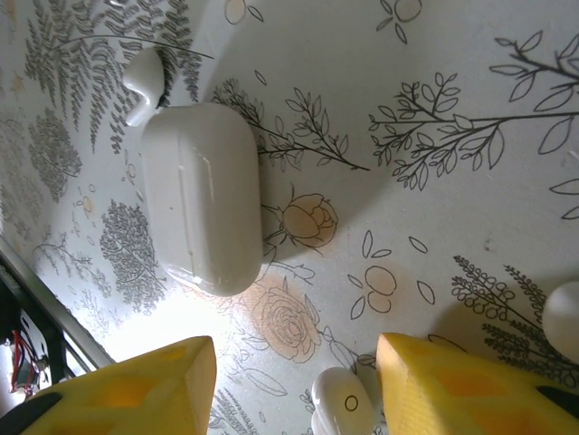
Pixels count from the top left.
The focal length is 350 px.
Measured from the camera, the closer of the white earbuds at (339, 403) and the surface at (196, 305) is the white earbuds at (339, 403).
